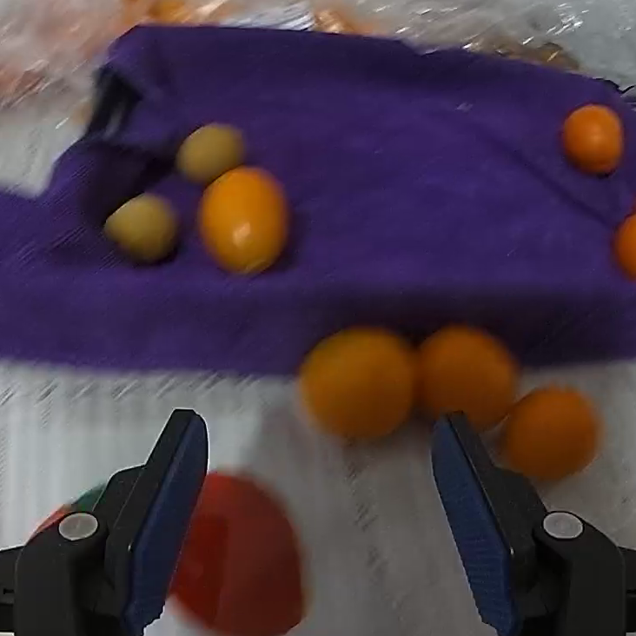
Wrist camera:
the round orange citrus fruit @ column 360, row 375 aperture needed: 34 millimetres
more distant of the oval fruit @ column 243, row 215 / the purple cloth @ column 437, row 199: the purple cloth
